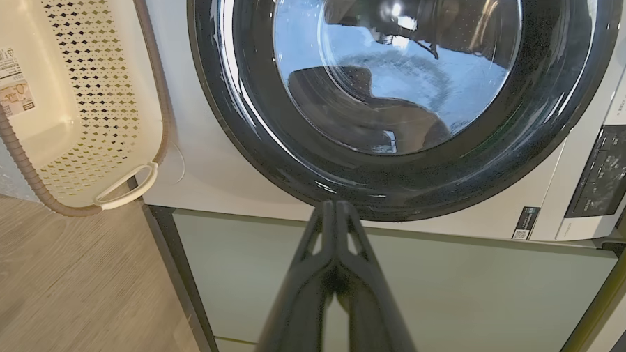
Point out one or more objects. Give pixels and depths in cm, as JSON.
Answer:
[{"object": "door", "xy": [406, 58], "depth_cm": 43.2}]

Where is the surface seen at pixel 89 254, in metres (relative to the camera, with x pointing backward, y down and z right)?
(-0.596, 0.132, -0.378)

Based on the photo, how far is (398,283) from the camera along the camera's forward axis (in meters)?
0.64

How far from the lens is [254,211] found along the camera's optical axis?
2.037 feet

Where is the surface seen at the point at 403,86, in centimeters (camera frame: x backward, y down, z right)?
(-44.8, -12.0, 12.2)

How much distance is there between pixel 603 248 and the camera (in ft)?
1.66

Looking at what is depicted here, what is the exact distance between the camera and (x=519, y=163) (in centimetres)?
41.6

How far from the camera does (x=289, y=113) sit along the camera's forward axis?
18.82 inches

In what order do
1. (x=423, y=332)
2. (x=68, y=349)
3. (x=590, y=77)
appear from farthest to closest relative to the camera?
1. (x=423, y=332)
2. (x=68, y=349)
3. (x=590, y=77)

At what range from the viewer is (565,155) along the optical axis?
1.418 feet

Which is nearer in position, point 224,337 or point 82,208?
point 82,208

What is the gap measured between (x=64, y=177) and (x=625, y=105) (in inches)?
28.92

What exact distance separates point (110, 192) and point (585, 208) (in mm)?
664

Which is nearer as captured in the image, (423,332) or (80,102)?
(80,102)

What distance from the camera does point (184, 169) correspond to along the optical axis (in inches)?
23.92

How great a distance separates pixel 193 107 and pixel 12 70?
22.5cm

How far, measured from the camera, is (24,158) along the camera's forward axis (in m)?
0.34

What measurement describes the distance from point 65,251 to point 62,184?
152 millimetres
